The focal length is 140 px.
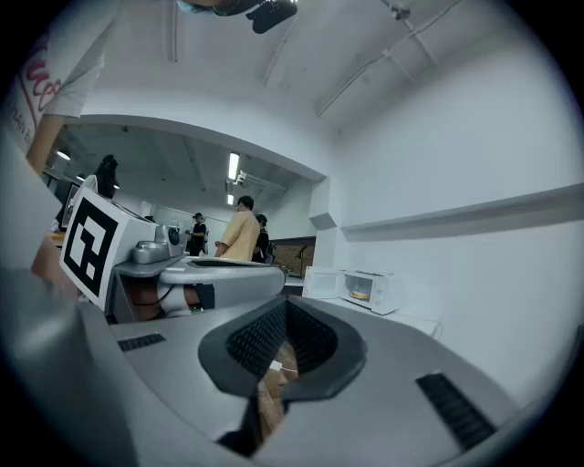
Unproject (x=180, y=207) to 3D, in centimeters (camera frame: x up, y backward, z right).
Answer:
(106.5, -511.2, -495.1)

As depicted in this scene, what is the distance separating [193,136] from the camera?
119.7 centimetres

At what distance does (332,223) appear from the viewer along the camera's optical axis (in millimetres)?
1647

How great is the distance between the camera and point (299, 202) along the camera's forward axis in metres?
2.94

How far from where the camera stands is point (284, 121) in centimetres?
153.1

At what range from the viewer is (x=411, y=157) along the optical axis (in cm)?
90.1

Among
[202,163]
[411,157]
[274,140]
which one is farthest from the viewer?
[202,163]

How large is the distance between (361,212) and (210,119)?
1.94 metres

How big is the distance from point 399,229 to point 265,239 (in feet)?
5.86

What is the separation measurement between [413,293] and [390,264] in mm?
332

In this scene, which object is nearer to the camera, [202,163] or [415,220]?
[415,220]

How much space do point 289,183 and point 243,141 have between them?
259.0 centimetres

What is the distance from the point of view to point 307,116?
1.72m

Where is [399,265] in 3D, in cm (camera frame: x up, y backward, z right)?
(-30.6, -102.2, 95.4)

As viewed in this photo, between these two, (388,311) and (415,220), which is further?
(415,220)

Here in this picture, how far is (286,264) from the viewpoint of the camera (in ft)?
10.46

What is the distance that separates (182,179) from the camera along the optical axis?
16.207ft

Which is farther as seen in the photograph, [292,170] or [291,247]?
[291,247]

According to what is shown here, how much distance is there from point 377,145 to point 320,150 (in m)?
0.76

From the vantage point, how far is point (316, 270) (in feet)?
3.47

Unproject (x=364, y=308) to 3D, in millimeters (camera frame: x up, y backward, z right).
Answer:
(-580, -882, 546)

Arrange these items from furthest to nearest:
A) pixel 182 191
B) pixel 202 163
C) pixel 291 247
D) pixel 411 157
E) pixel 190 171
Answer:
pixel 182 191, pixel 190 171, pixel 202 163, pixel 291 247, pixel 411 157

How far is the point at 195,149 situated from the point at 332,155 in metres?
3.73
